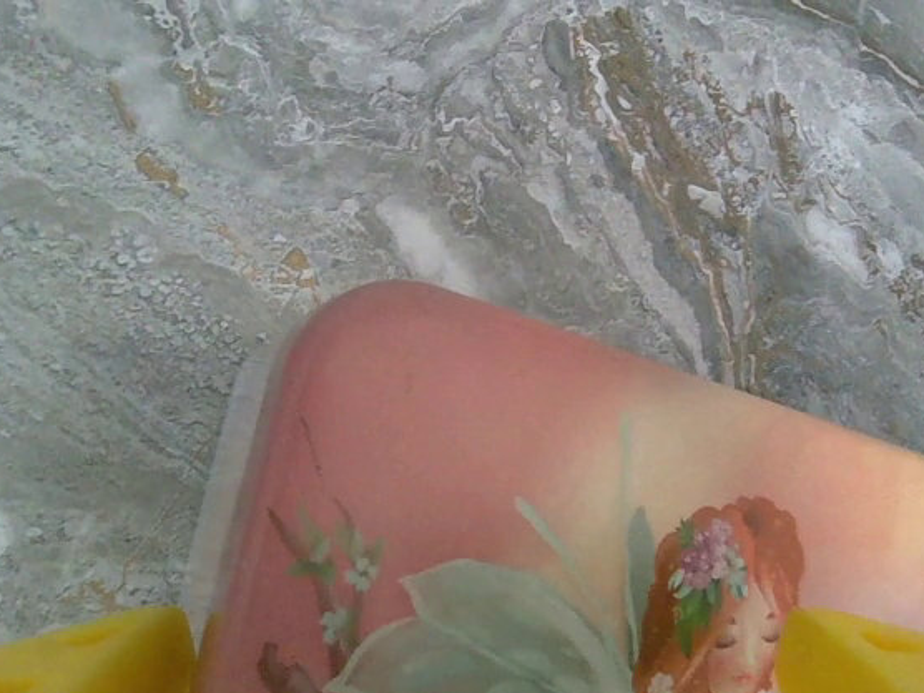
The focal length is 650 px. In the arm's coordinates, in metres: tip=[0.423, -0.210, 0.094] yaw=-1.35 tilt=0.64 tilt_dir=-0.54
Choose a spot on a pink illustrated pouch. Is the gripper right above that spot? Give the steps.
Pink illustrated pouch: at (507, 552)
Where the gripper would land: (485, 645)
Error right in the picture: about -0.004 m
Error up in the picture: about 0.016 m
Picture right, in the arm's axes = (cos(yaw), sin(yaw)) = (cos(-1.35), sin(-1.35)) = (0.219, -0.976)
Picture up, in the arm's axes = (-sin(yaw), cos(yaw)) = (0.976, 0.219)
Move = error right * picture right + error up * picture up = -0.004 * (0.219, -0.976) + 0.016 * (0.976, 0.219) = (0.015, 0.007) m
Goal = tip + move = (0.423, -0.210) + (0.015, 0.007) = (0.438, -0.203) m
Distance to move = sqrt(0.015^2 + 0.007^2) = 0.017 m
Lined up (within 0.02 m)? 0.017 < 0.02, so yes
